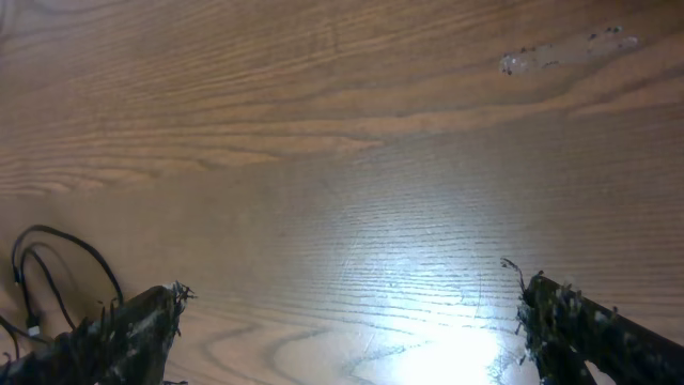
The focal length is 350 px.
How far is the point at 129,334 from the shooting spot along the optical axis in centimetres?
7.4

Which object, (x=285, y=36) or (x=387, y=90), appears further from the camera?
(x=285, y=36)

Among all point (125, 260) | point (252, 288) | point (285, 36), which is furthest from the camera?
point (125, 260)

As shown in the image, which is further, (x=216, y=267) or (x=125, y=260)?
(x=125, y=260)

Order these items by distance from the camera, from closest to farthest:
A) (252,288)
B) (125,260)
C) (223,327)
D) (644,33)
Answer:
(644,33) < (252,288) < (223,327) < (125,260)

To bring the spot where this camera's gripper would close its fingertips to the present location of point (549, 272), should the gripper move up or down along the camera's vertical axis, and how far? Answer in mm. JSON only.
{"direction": "down", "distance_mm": 28}

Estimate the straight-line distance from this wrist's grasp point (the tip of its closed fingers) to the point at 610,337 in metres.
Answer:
0.060

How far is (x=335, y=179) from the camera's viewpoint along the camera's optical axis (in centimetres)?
32.2

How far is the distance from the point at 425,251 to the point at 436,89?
0.136 metres

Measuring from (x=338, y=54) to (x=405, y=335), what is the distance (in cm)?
26.1

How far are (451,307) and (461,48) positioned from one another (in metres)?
0.213

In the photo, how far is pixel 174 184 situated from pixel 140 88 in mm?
117

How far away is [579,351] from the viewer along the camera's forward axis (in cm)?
6.9

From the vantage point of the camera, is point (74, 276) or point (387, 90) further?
point (74, 276)

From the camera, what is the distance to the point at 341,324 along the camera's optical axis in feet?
1.133

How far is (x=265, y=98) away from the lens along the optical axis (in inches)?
13.23

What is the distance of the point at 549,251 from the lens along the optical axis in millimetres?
264

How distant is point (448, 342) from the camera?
1.006 feet

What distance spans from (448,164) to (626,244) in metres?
0.136

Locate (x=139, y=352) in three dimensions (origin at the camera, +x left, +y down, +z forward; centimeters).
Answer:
(4.5, 3.7, 7.8)

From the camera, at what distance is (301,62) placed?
0.315 m

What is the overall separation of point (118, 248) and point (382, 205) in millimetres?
370

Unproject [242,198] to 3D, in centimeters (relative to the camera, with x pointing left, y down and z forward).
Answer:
(10.2, 0.8, 36.6)

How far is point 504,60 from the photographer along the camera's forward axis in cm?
25.5

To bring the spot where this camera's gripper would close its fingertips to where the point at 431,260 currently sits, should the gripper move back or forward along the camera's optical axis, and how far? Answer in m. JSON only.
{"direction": "forward", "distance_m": 0.206}

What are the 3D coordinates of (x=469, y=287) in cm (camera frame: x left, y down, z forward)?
(-11.0, 8.1, 29.1)

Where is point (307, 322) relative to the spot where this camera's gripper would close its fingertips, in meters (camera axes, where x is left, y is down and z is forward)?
(0.033, 0.102, 0.267)
